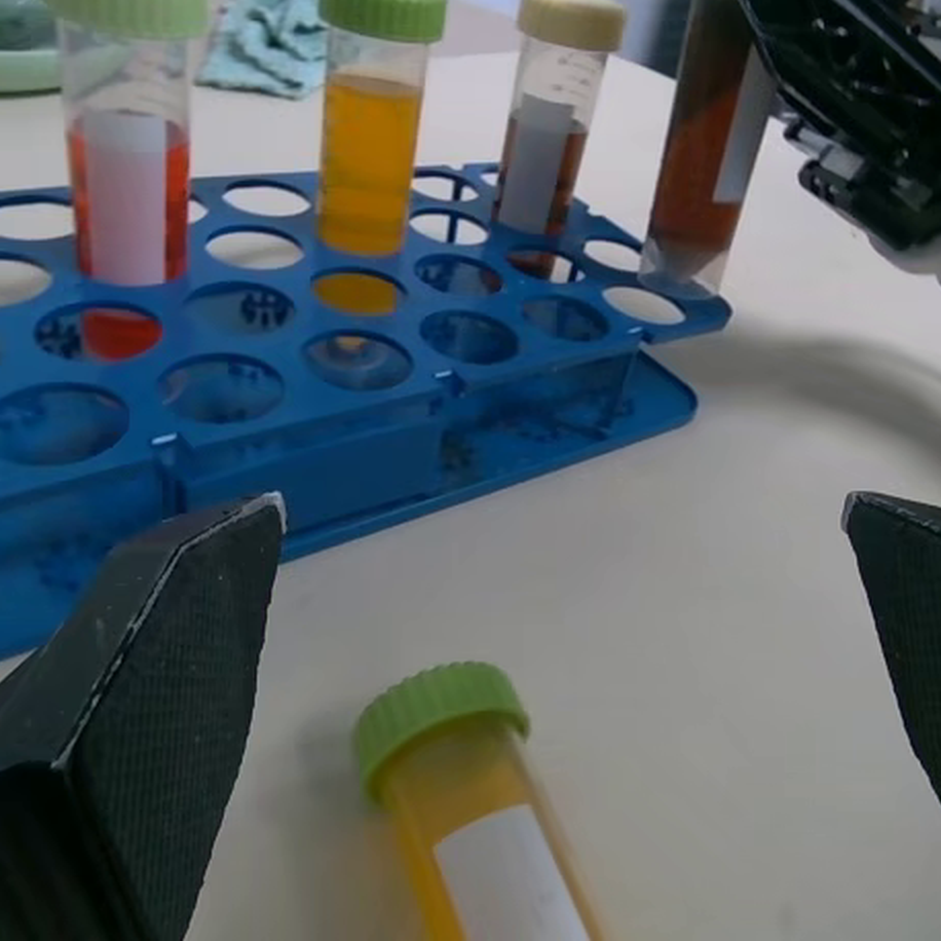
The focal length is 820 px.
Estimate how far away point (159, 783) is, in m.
0.067
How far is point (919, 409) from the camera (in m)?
0.331
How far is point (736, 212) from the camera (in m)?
0.249
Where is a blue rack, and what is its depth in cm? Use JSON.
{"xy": [502, 377], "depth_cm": 21.7}
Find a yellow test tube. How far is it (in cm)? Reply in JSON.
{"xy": [438, 744], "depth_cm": 15.3}
